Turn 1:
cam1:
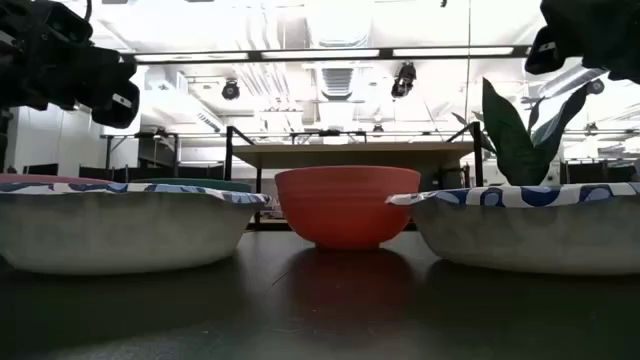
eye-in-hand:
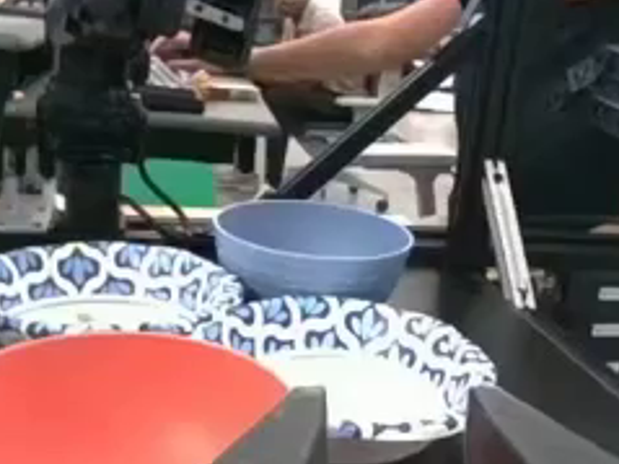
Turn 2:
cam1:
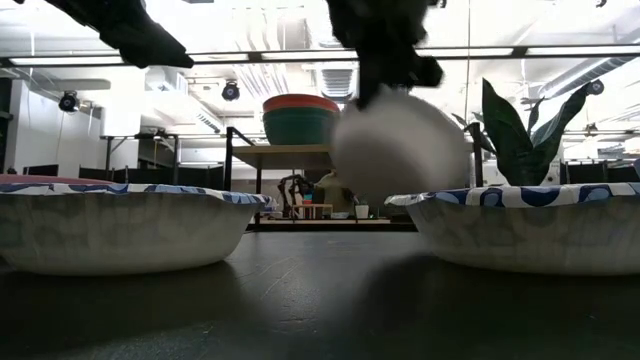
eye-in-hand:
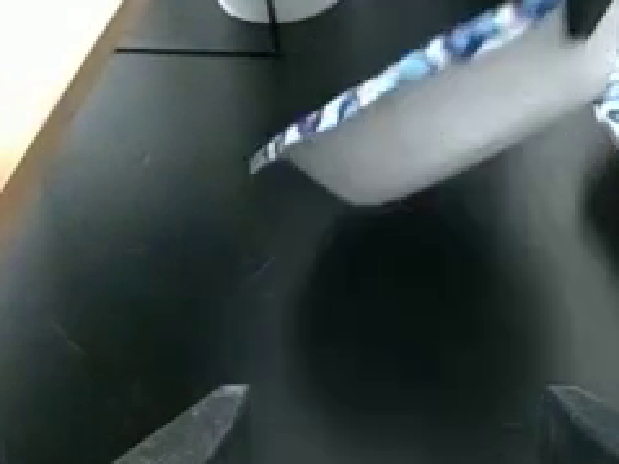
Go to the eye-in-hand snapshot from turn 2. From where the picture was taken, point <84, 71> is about 12.4 in away.
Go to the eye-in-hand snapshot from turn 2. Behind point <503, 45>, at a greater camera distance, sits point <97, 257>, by 6.5 in.
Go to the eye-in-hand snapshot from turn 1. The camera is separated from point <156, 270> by 24.8 in.
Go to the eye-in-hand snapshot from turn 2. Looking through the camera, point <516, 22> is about 11.0 in away.
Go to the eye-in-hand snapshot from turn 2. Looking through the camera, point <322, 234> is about 17.6 in away.
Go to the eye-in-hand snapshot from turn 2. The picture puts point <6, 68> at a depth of 12.4 in.
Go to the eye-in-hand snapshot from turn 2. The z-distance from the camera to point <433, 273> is 16.5 in.
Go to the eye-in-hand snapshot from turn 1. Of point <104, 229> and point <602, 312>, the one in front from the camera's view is point <104, 229>.
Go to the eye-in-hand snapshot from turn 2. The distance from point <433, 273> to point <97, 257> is 7.1 in.
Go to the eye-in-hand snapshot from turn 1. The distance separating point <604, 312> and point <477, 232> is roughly 7.2 in.
